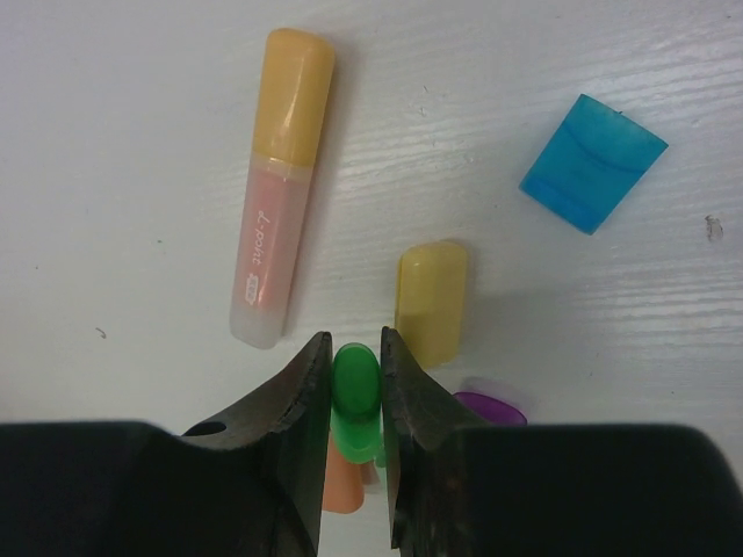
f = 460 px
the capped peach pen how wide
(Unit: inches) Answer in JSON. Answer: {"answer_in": 0.9}
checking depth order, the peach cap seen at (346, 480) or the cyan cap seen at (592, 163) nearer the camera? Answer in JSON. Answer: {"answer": "cyan cap"}
